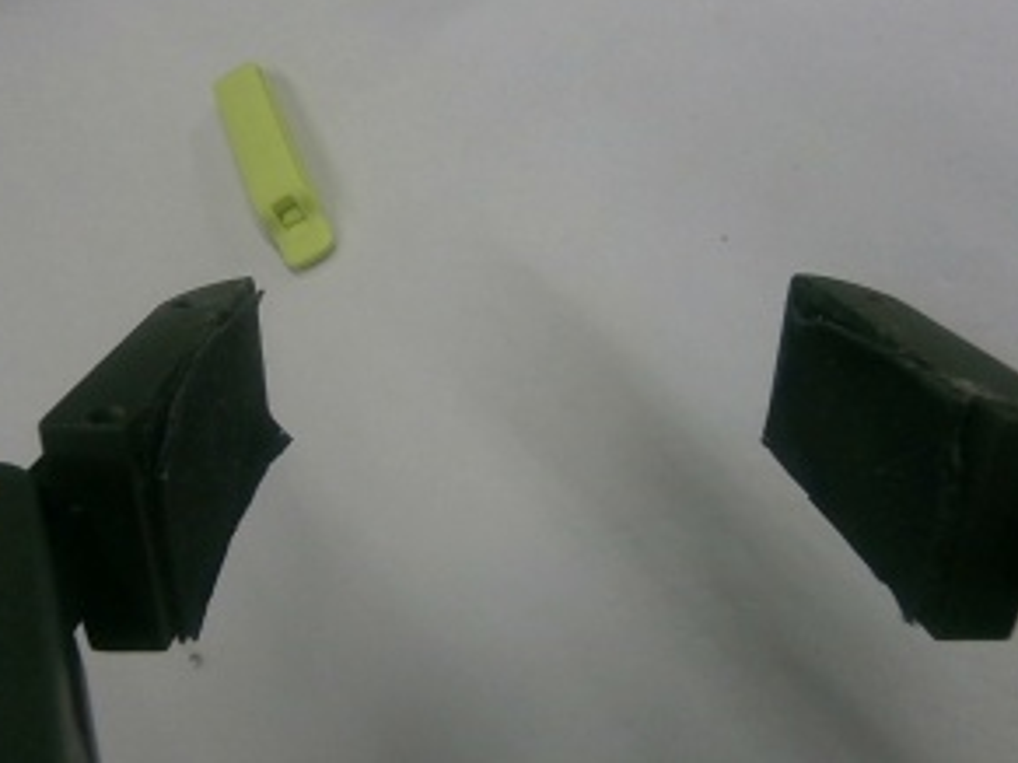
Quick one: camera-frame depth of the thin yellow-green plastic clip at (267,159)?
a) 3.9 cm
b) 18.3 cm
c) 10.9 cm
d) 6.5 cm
b)
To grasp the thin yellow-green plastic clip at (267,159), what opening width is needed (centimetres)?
1.6 cm
